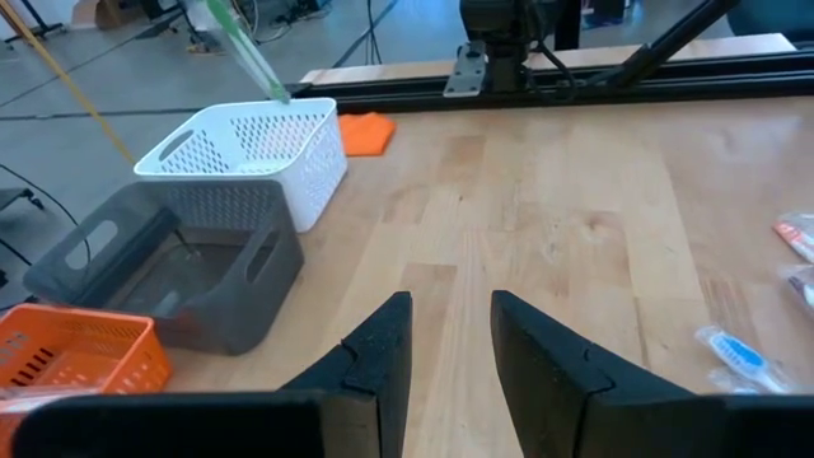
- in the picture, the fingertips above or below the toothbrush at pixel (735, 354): Above.
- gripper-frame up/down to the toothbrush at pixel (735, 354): Down 9.9 cm.
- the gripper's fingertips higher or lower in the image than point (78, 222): Lower.
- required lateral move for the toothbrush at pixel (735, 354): Right.
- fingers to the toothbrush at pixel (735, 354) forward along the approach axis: 11.2 cm.
